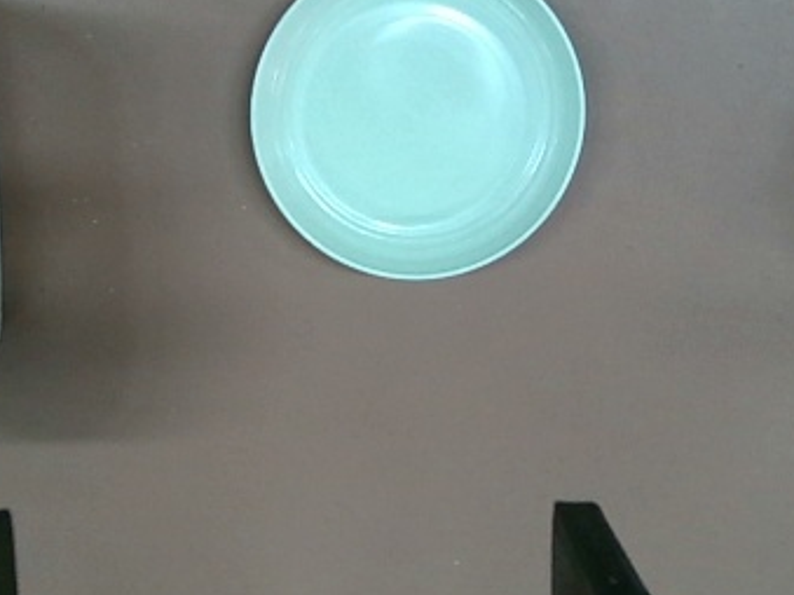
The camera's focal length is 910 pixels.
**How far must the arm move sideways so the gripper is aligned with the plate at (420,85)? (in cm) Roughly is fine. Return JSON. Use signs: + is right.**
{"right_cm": 5}

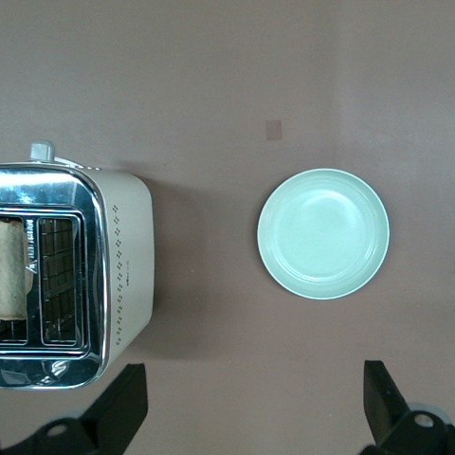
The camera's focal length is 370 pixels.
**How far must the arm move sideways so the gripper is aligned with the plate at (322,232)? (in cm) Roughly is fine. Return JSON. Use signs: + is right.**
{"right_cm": 7}

